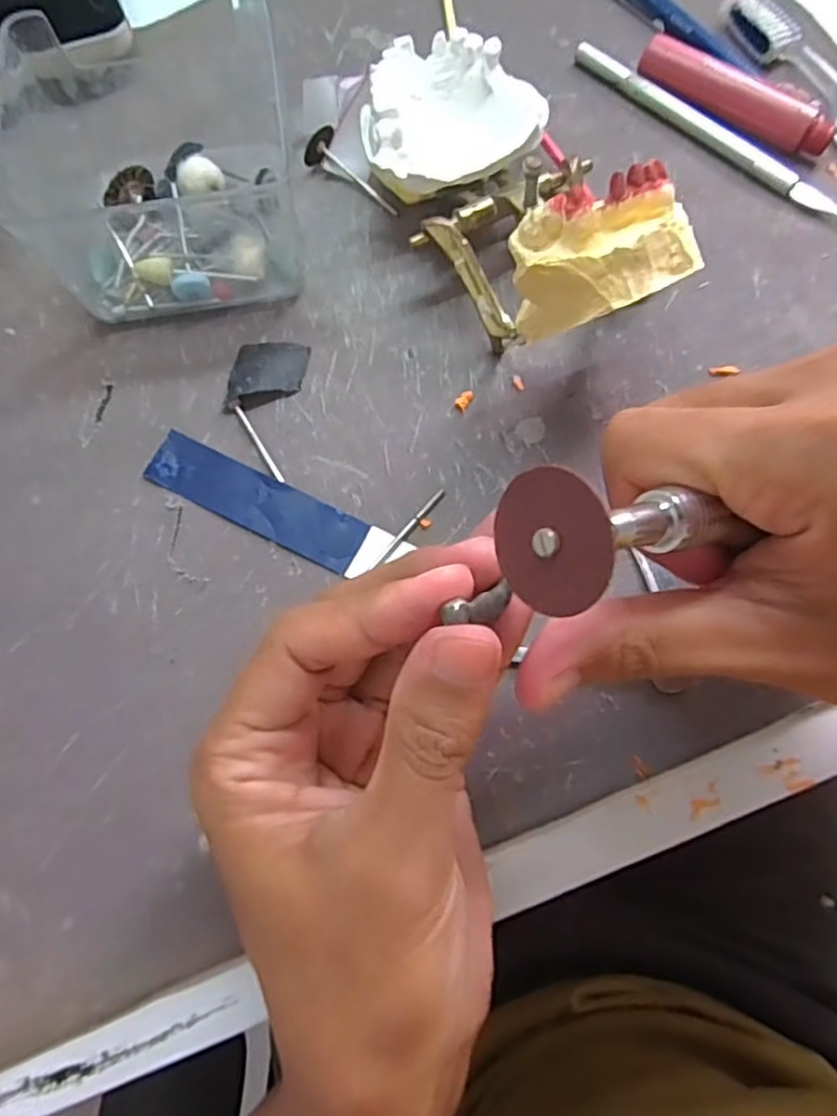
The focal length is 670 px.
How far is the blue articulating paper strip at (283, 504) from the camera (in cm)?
24.1
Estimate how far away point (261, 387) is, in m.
0.249
